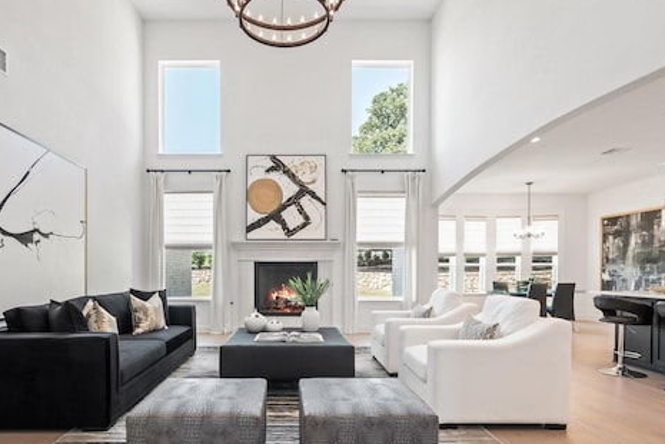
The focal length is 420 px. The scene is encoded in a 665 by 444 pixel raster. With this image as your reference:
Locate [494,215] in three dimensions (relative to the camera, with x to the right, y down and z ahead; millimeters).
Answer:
(3214, -97, 8993)

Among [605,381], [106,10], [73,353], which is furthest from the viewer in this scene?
[106,10]

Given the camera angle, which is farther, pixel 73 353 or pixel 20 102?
pixel 20 102

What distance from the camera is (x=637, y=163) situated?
22.3 feet

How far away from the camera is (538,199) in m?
9.23

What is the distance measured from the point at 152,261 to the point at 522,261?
7203 mm

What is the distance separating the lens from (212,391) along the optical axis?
6.96 feet

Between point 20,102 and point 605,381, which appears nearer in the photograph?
point 20,102

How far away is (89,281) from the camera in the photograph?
4728 mm

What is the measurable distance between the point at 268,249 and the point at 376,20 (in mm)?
4220

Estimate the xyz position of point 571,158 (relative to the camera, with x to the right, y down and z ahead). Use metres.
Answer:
(3.22, -0.84, 6.25)

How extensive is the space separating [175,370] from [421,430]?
303 centimetres

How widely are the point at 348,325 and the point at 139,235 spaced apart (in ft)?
12.2

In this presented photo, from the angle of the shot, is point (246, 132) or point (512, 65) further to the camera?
point (246, 132)

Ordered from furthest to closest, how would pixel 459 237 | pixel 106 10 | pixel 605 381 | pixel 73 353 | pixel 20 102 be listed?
pixel 459 237 > pixel 106 10 > pixel 605 381 > pixel 20 102 > pixel 73 353

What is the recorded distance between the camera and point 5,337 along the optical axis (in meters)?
2.50

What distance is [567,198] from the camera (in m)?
9.35

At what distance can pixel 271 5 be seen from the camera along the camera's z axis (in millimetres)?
6654

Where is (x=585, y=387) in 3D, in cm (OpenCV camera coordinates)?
(232, 155, 410)

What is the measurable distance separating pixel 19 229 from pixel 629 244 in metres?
9.47

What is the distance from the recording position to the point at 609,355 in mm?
5520

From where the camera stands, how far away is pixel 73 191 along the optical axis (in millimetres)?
4396

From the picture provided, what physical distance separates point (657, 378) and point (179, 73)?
7630mm
